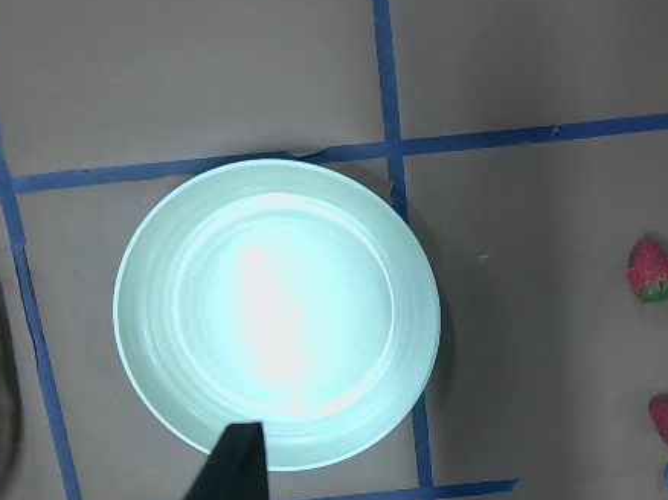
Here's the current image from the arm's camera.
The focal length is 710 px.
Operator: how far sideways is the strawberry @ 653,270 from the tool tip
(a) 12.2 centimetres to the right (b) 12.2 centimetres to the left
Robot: a
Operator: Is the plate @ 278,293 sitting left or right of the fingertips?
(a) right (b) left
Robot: b
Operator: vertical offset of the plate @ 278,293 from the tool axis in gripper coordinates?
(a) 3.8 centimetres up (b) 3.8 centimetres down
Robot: b
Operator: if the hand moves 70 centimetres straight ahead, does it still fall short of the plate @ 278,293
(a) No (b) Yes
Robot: a
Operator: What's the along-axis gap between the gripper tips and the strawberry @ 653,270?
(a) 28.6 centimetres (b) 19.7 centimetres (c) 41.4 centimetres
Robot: a
